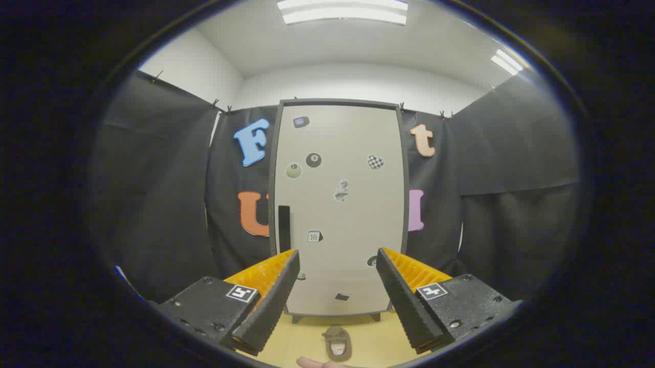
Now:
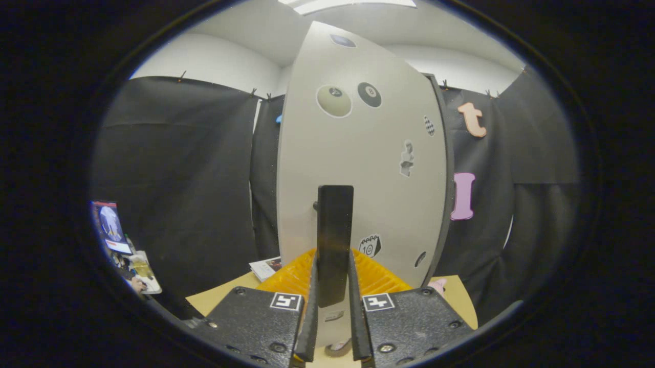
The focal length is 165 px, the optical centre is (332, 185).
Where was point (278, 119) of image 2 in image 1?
[236, 136]
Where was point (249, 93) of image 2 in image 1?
[210, 103]
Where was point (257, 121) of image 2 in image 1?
[214, 135]
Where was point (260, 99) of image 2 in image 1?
[219, 111]
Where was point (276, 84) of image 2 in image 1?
[237, 96]
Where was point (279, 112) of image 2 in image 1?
[237, 128]
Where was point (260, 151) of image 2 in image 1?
[214, 167]
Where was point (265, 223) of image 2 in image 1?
[220, 239]
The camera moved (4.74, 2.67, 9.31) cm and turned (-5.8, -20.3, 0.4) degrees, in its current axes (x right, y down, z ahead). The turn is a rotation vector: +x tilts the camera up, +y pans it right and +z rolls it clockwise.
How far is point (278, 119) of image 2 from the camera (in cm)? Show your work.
Match in image 1: (236, 136)
Lens distortion: too large to triangulate
Estimated depth ≈ 105.3 cm
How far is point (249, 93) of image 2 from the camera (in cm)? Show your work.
Match in image 1: (210, 103)
Lens distortion: too large to triangulate
Estimated depth ≈ 96.7 cm
